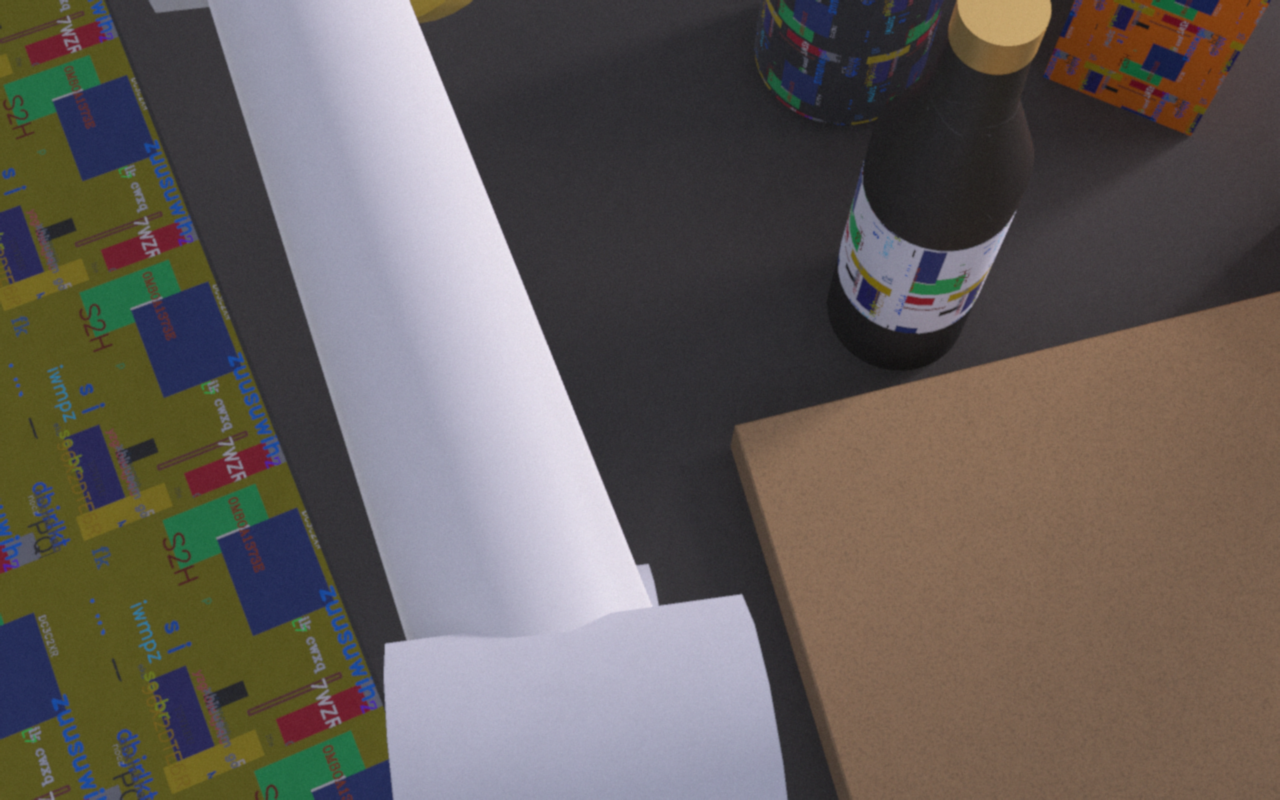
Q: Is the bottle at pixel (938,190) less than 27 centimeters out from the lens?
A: no
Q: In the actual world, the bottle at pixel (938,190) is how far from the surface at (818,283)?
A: My estimate is 15.7 centimeters.
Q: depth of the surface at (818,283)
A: Roughly 81.6 centimeters.
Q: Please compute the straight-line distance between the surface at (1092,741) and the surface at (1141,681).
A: 3.2 centimeters or so.
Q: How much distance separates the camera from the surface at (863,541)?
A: Depth: 74.5 centimeters.
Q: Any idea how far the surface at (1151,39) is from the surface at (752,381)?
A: 22.5 centimeters or so.
